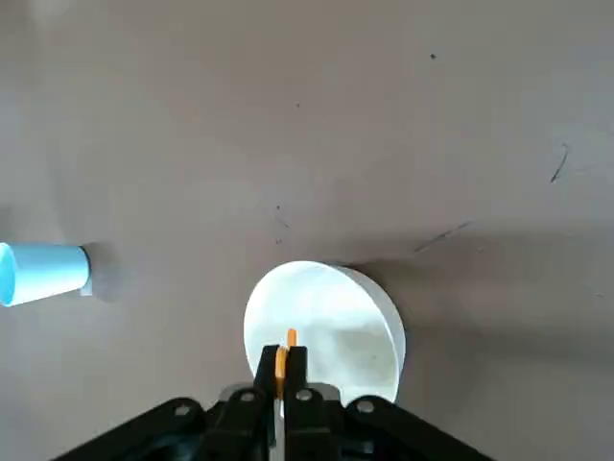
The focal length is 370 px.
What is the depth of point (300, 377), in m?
0.12
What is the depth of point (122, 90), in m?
0.42
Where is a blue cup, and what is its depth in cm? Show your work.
Position in the image: (36, 271)
Endpoints: (45, 244), (45, 297)
Apparent span = 297 - 244 = 53 px
True span ≈ 6.6 cm
Distance from the camera = focal length · true span / apparent span = 370 · 6.6 / 53 = 46.1 cm
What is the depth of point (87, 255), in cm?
48.9
